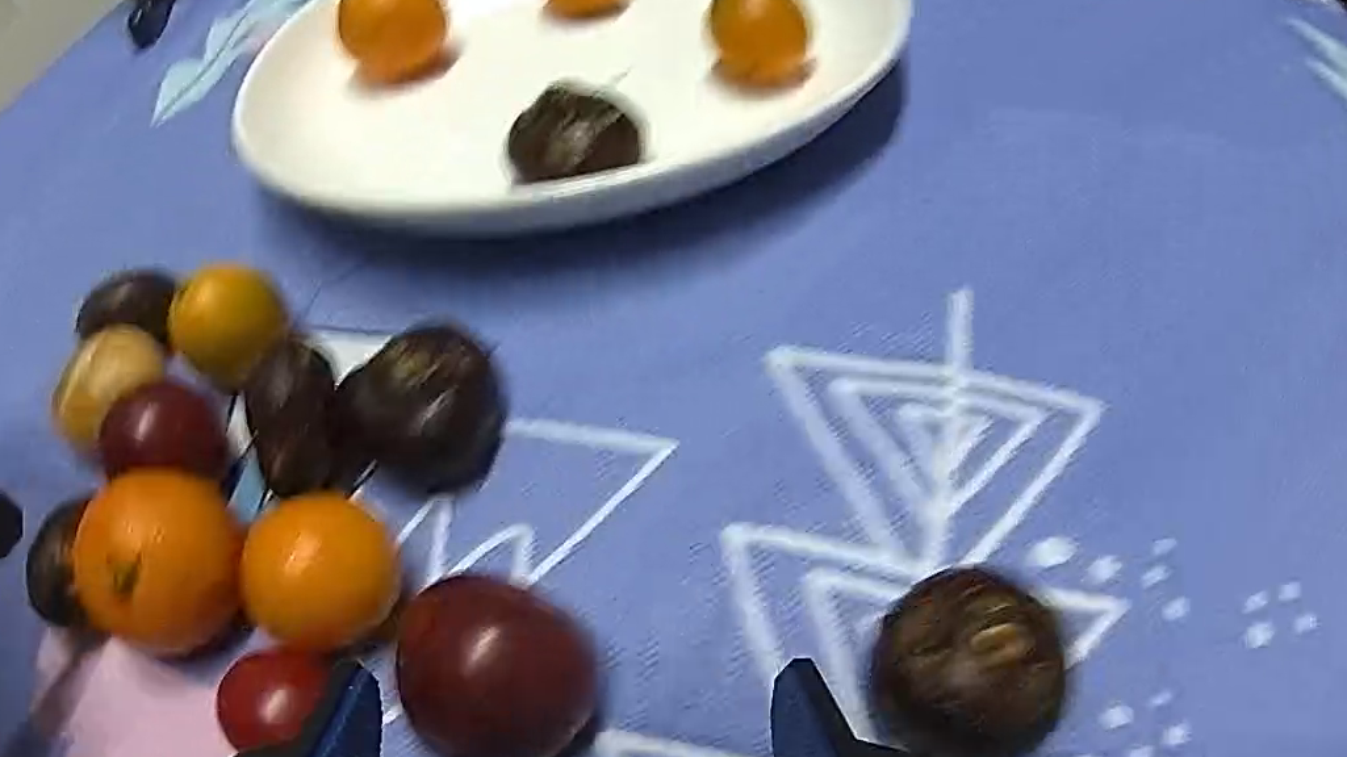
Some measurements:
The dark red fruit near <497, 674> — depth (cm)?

Approximately 13.7 centimeters.

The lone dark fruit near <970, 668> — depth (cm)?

Approximately 13.0 centimeters.

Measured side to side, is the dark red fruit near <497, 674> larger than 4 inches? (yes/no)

no

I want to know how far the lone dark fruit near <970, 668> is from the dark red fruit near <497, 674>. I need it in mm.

I get 85 millimeters.

